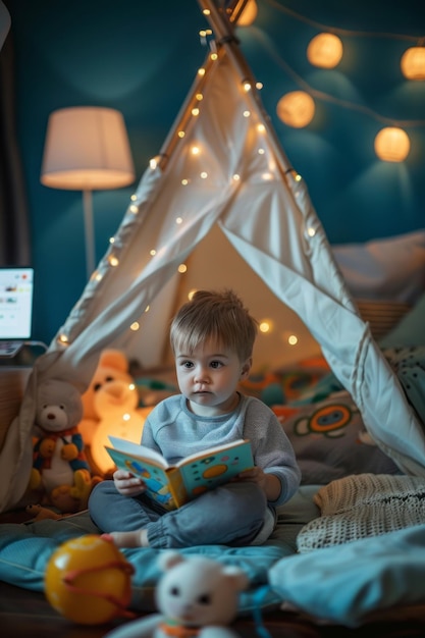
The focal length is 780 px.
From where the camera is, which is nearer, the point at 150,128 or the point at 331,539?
the point at 331,539

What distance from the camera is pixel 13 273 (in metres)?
2.55

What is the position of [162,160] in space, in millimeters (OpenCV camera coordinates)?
(-157, -499, 2465)

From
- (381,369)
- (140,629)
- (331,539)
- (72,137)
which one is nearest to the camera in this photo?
(140,629)

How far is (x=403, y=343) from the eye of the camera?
119 inches

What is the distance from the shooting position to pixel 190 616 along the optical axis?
1.16m

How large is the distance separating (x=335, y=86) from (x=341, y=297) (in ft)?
5.04

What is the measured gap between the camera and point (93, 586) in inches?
52.3

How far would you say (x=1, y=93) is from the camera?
11.8 feet

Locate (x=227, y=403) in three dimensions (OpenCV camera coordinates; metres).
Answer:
(0.04, 0.20, 1.87)

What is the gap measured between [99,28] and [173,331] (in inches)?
93.4

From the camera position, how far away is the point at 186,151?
8.31 feet

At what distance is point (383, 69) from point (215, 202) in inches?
55.0

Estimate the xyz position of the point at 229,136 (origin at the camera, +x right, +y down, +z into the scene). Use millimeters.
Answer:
(57, -597, 2555)

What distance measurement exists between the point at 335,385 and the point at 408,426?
633mm

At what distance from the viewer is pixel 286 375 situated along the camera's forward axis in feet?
9.78

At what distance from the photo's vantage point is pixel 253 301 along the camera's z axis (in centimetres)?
305

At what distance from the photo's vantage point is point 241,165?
8.26ft

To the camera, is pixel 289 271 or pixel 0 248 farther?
pixel 0 248

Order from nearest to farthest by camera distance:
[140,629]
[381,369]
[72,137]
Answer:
1. [140,629]
2. [381,369]
3. [72,137]

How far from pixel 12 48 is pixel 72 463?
7.36ft

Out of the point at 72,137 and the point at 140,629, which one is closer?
the point at 140,629

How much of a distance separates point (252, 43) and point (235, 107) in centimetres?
112
